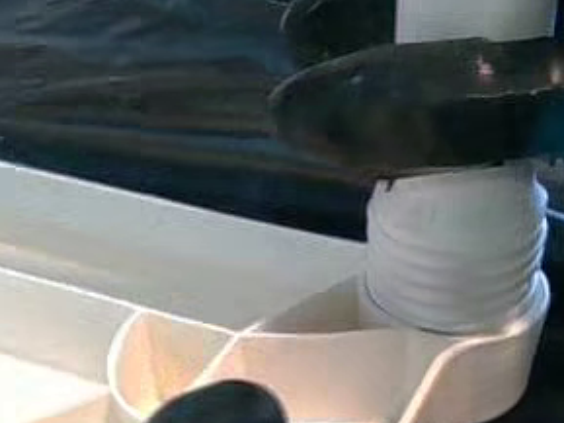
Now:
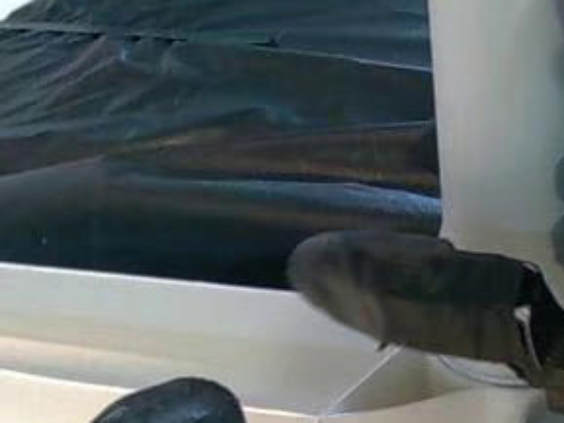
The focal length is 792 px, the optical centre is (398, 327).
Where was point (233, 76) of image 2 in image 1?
[236, 22]
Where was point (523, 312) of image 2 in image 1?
moved
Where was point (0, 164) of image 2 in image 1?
out of view
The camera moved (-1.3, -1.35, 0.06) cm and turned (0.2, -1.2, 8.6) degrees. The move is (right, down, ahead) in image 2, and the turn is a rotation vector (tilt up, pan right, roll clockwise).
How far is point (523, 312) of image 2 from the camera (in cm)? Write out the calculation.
Match in image 1: it moved, so can't triangulate
Depth by eye ≈ 14.6 cm
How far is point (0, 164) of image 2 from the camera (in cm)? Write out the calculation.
Match in image 1: out of view, so can't triangulate
Depth by eye ≈ 35.7 cm
